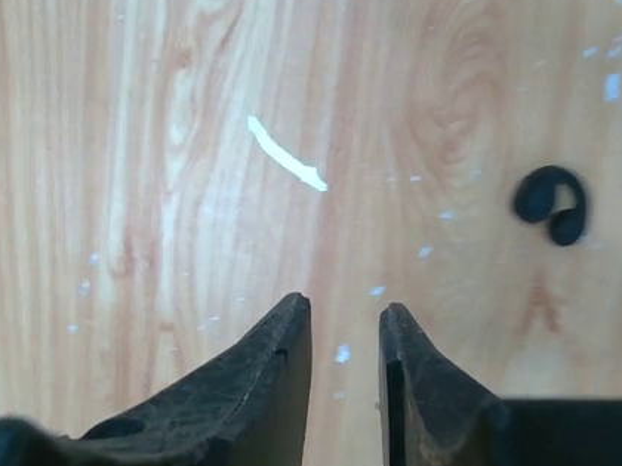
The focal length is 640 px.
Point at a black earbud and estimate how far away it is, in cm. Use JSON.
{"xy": [538, 188], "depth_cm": 20.8}
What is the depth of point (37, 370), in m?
0.23
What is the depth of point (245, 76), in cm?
20.6
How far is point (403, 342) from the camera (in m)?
0.11
